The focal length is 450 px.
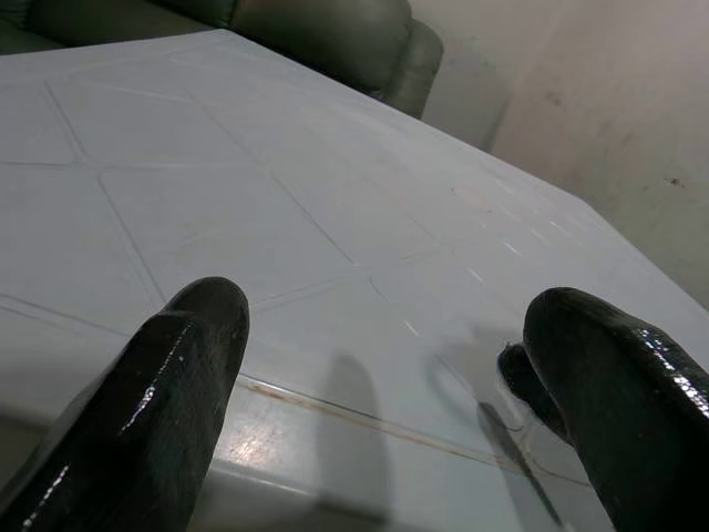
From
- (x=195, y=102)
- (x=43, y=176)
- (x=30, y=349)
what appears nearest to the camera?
(x=30, y=349)

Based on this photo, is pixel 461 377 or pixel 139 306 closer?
pixel 139 306

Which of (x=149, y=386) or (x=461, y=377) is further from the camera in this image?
(x=461, y=377)

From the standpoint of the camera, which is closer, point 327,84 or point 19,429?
point 19,429

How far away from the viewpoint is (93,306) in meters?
0.143

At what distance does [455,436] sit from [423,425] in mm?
14

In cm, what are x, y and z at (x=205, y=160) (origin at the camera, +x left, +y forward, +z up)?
(9.5, 27.4, 6.7)

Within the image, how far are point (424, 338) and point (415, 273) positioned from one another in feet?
0.212

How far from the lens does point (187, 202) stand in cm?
22.3

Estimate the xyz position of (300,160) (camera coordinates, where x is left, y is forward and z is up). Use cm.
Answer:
(4.6, 35.1, 8.6)

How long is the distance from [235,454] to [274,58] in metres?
0.662

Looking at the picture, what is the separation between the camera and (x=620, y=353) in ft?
0.233

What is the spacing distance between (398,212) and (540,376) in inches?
10.38

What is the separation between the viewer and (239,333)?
3.71 inches

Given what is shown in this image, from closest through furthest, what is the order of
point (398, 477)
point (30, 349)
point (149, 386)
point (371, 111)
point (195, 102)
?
point (149, 386), point (30, 349), point (398, 477), point (195, 102), point (371, 111)

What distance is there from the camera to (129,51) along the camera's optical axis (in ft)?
1.276

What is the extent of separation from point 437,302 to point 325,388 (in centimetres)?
11.2

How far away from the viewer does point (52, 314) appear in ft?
0.437

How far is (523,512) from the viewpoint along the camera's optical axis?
0.154 m

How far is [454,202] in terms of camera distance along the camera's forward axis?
0.452 meters

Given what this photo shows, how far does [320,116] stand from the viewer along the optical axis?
0.497 meters

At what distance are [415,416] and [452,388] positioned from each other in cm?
3.2

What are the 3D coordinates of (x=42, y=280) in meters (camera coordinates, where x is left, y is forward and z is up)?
(0.101, 0.142, -0.003)
